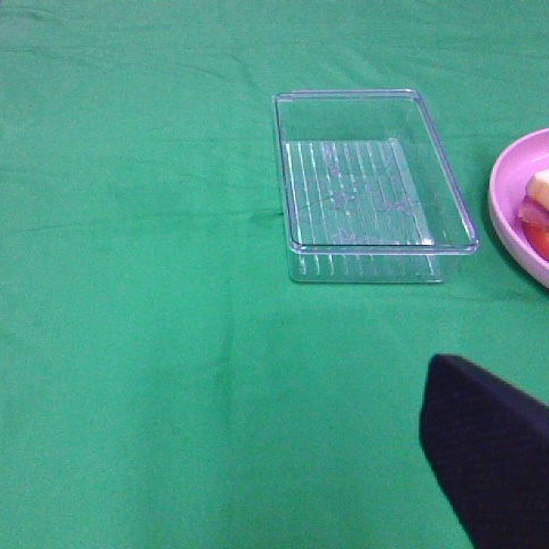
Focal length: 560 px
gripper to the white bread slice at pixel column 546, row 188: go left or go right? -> right
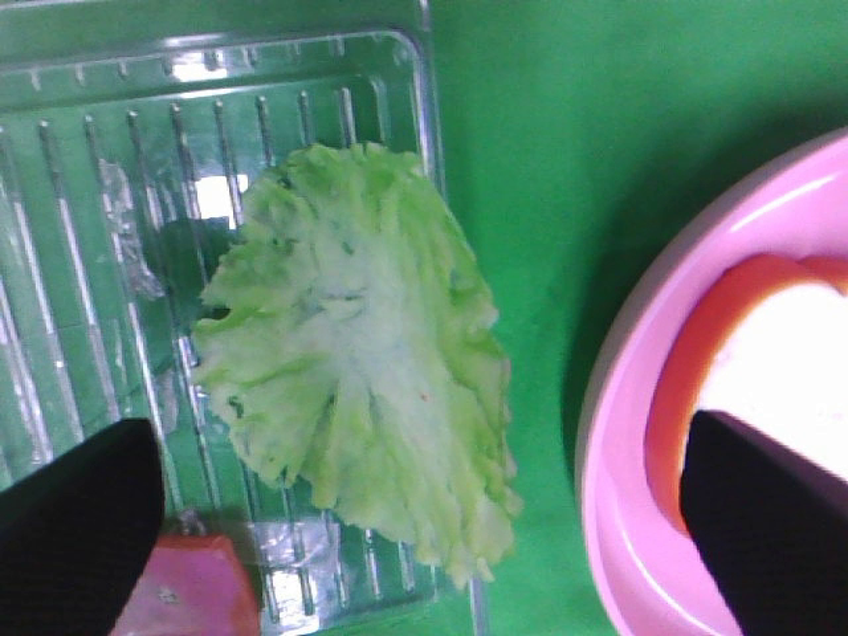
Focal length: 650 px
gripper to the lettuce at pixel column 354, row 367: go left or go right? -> left
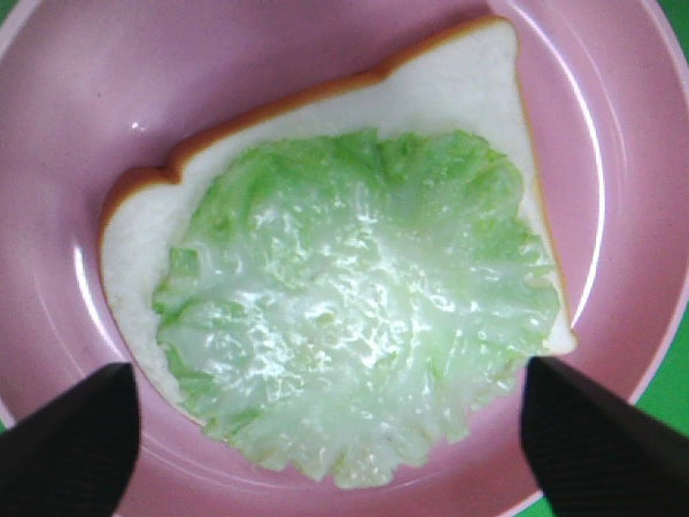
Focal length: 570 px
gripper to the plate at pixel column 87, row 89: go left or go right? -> left
